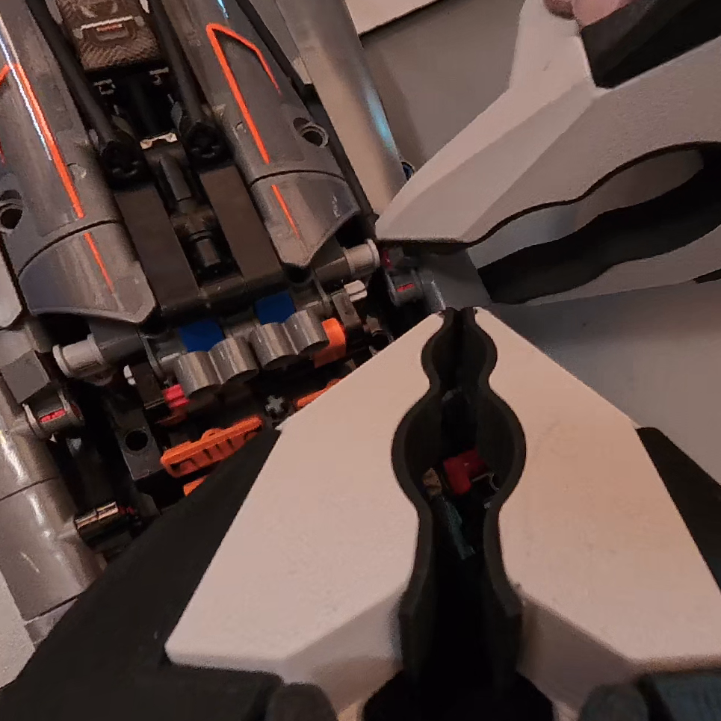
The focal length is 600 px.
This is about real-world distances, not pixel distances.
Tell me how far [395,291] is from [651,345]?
0.372 feet

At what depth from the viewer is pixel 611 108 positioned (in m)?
0.103

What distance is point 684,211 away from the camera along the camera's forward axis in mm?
137

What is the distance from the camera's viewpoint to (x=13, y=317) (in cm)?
13.6

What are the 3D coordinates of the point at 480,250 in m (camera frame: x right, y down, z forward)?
(0.046, -0.041, 0.219)

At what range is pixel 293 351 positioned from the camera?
0.133 m

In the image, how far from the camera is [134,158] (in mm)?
134

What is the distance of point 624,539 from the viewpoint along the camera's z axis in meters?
0.071

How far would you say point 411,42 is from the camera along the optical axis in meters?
0.237

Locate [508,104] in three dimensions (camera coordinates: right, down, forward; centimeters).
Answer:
(3.0, -5.1, 11.7)

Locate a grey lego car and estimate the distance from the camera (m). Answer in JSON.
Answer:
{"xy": [95, 165], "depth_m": 0.135}

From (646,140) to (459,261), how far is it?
5.9 centimetres

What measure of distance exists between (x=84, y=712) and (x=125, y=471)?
0.277ft

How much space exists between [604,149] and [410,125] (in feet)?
0.418

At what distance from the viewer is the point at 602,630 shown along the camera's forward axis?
6.1 cm
